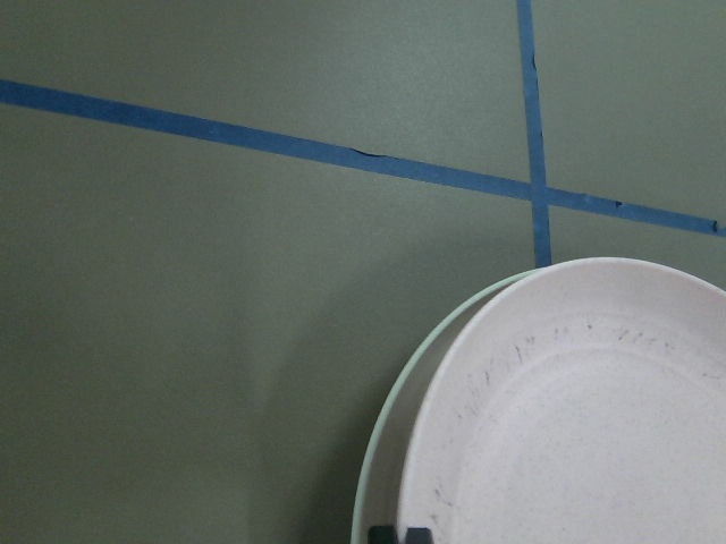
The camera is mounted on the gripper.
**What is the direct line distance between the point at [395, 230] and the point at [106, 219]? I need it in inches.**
4.7

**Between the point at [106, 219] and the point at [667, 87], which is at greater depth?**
point at [667, 87]

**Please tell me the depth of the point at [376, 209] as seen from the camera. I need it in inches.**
9.5

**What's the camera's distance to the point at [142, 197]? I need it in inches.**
8.2

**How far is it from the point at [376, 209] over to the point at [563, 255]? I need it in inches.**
4.0

